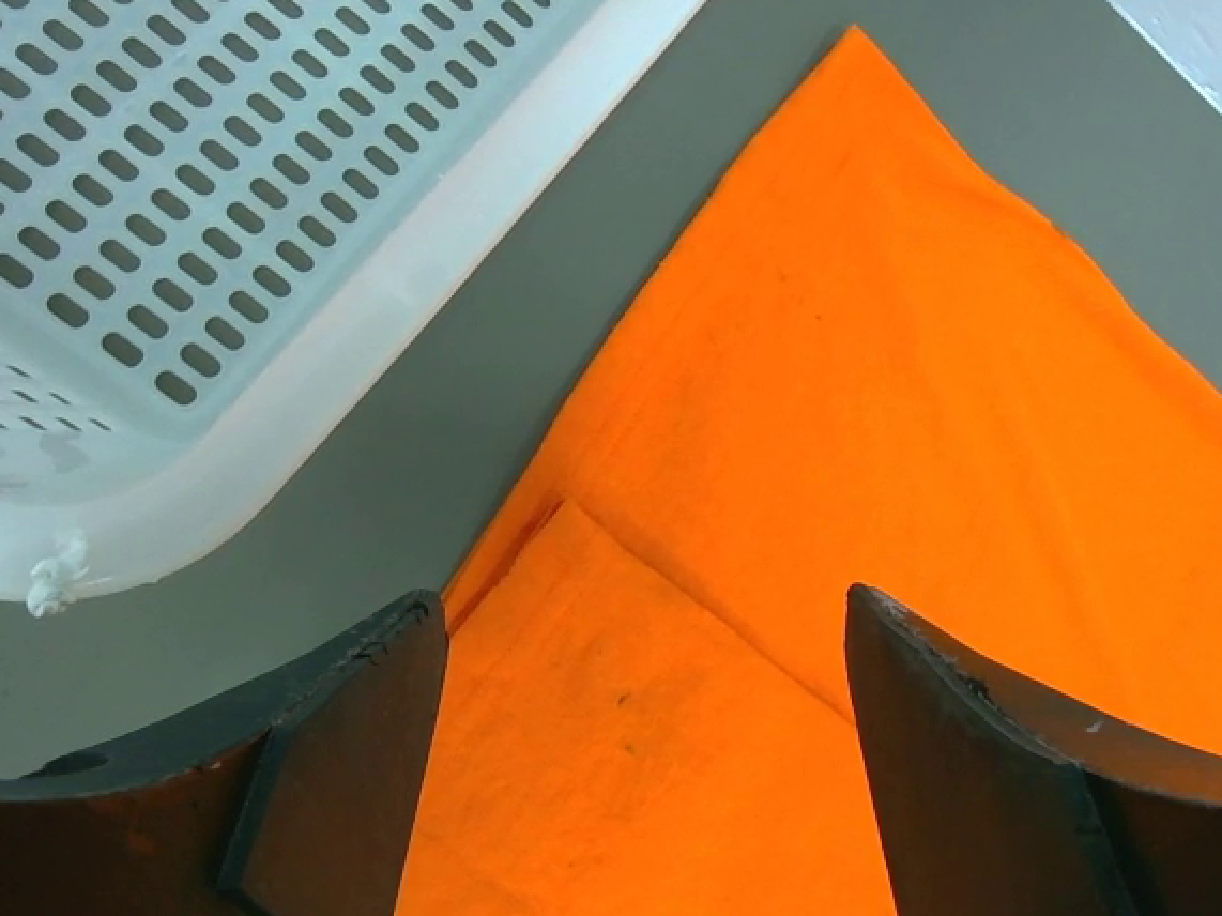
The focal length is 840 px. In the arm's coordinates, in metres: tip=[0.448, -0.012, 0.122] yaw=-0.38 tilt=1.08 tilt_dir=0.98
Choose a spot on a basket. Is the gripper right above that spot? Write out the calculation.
Basket: pixel (219, 195)
Going straight down, the gripper lands at: (524, 623)
Offset right in the picture ≈ -0.089 m
Offset up in the picture ≈ 0.116 m
Picture right, in the arm's axes = (cos(yaw), sin(yaw)) = (cos(-0.38), sin(-0.38)) = (0.929, -0.371)
Picture up, in the arm's axes = (-sin(yaw), cos(yaw)) = (0.371, 0.929)
Move = offset right × picture right + offset up × picture up = -0.089 × (0.929, -0.371) + 0.116 × (0.371, 0.929) = (-0.040, 0.141) m
Target = tip + move = (0.448, -0.012) + (-0.040, 0.141) = (0.408, 0.129) m
Length of the move = √((-0.040)² + 0.141²) = 0.147 m
Lined up (within 0.02 m)? 0.147 ≥ 0.02, so no
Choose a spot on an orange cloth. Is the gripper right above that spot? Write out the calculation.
Orange cloth: pixel (874, 382)
Going straight down, the gripper lands at: (524, 623)
Offset right in the picture ≈ 0.119 m
Offset up in the picture ≈ 0.083 m
Picture right, in the arm's axes = (cos(yaw), sin(yaw)) = (cos(-0.38), sin(-0.38)) = (0.929, -0.371)
Picture up, in the arm's axes = (-sin(yaw), cos(yaw)) = (0.371, 0.929)
Move = offset right × picture right + offset up × picture up = 0.119 × (0.929, -0.371) + 0.083 × (0.371, 0.929) = (0.141, 0.033) m
Target = tip + move = (0.448, -0.012) + (0.141, 0.033) = (0.589, 0.021) m
Length of the move = √(0.141² + 0.033²) = 0.145 m
Lined up (within 0.02 m)? 0.145 ≥ 0.02, so no
